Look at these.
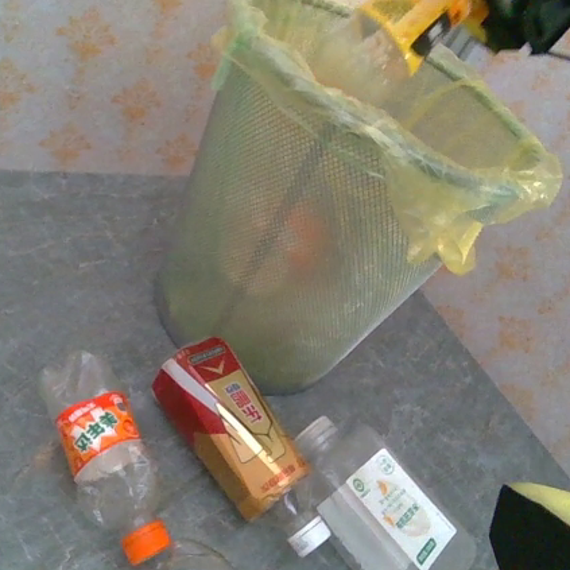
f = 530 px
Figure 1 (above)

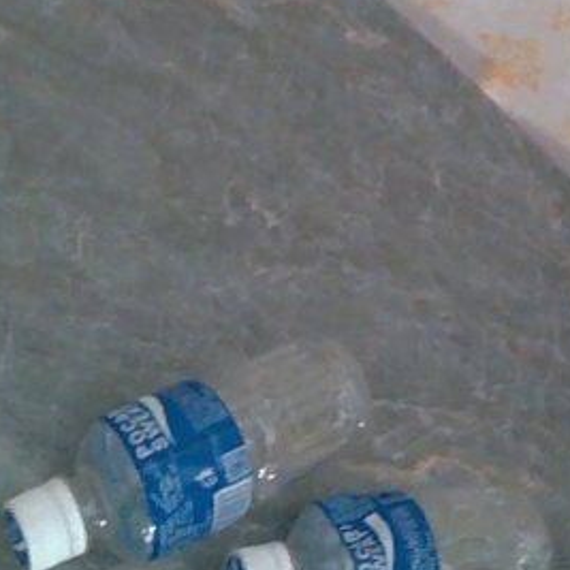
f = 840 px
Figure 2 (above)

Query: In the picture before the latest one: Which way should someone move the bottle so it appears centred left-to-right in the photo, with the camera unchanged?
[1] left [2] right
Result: 2
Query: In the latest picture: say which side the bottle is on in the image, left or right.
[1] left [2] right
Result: 1
